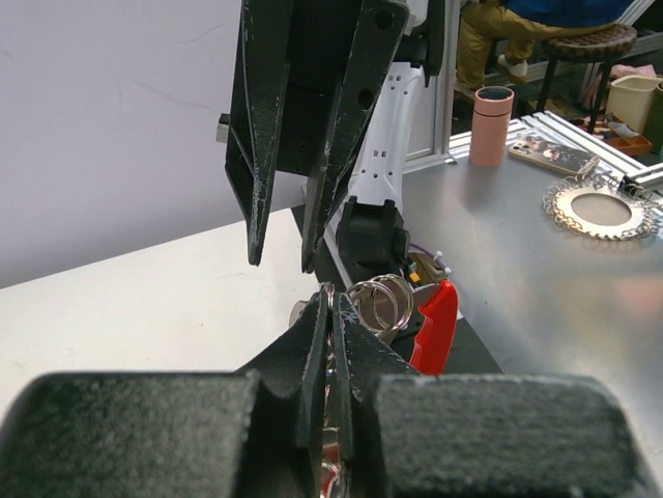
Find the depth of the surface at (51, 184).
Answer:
0.67 metres.
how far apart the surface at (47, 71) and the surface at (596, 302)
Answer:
0.82 metres.
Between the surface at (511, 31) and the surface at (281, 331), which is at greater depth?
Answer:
The surface at (511, 31).
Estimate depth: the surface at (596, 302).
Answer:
0.53 metres.
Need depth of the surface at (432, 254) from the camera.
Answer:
0.62 metres.
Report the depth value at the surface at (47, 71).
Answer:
0.57 metres.
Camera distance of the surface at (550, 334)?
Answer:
0.50 metres.
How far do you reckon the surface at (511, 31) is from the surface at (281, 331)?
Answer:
1.82 metres.
